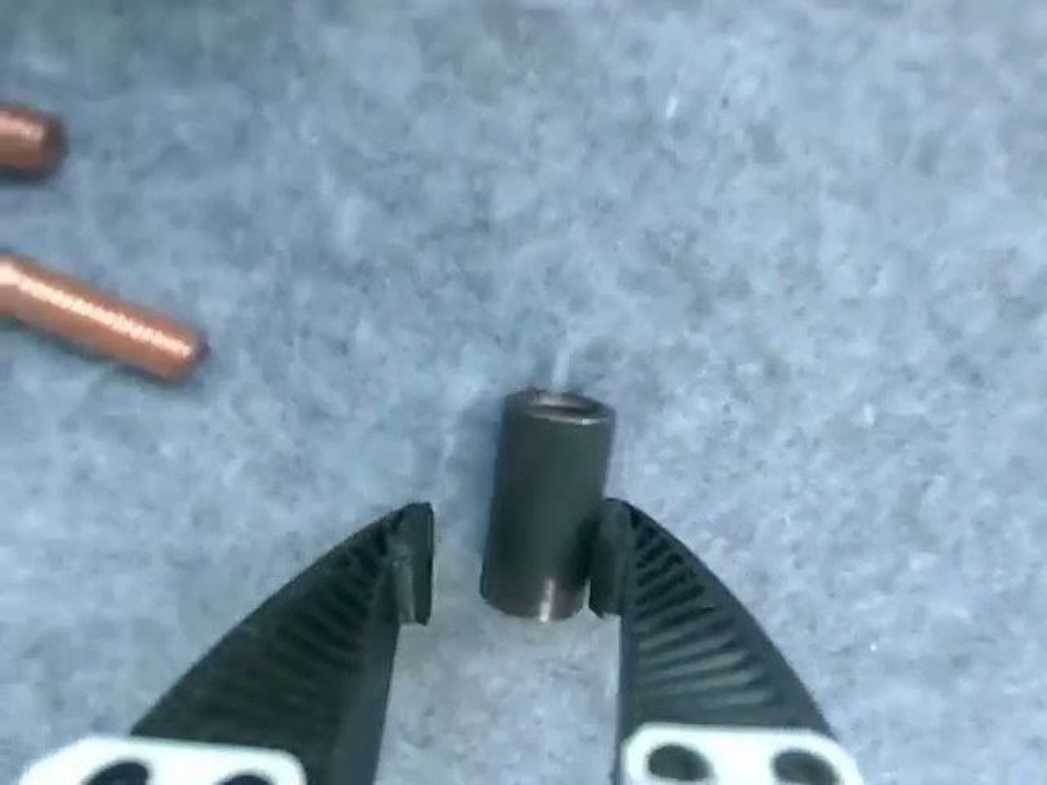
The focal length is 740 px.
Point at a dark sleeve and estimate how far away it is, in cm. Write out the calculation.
Pixel: (543, 493)
Edge pixels: (491, 499), (598, 511)
Apparent span = √((598 - 491)² + (511 - 499)²) = 108 px
Real span ≈ 1.9 cm
Distance = focal length · real span / apparent span = 740 · 1.9 / 108 = 13.0 cm
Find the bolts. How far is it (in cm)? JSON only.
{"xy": [98, 319], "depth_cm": 12.2}
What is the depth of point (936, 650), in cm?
14.6
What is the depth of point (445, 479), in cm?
13.6
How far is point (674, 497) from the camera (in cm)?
13.8
